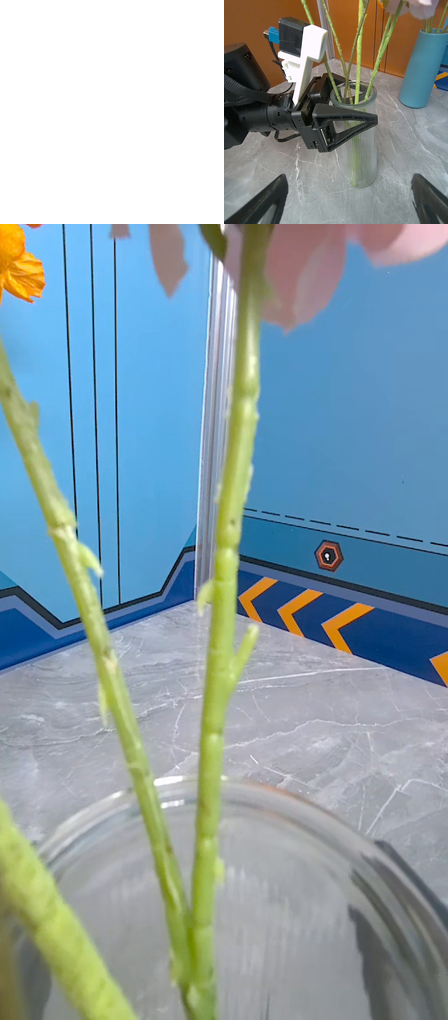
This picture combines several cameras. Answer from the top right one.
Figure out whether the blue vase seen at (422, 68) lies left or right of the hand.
right
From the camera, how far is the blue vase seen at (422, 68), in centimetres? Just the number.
35.5
